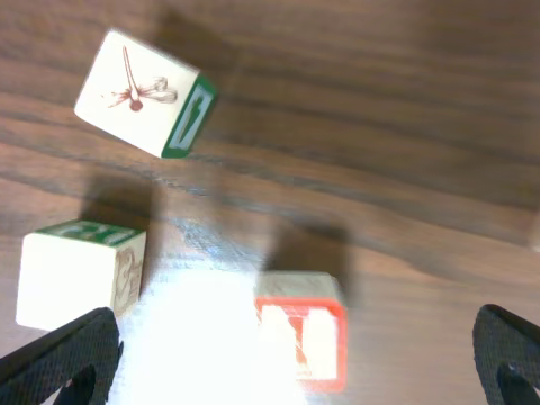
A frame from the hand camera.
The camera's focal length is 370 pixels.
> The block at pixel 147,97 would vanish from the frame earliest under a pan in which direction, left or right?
right
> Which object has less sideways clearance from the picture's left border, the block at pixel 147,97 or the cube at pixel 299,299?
the block
